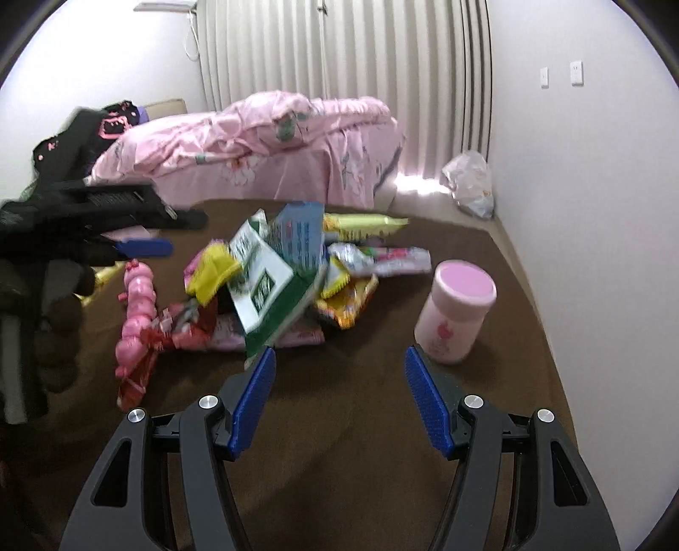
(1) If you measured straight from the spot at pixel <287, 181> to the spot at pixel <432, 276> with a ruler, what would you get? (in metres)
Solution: 0.341 metres.
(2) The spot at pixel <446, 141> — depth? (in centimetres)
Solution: 177.6 centimetres.
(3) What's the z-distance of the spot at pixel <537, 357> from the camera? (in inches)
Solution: 7.7 inches.
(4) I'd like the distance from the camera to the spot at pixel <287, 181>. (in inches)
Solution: 18.9 inches.
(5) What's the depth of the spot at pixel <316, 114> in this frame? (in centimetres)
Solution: 44.5 centimetres.
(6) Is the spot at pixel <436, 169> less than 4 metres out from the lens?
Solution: Yes.
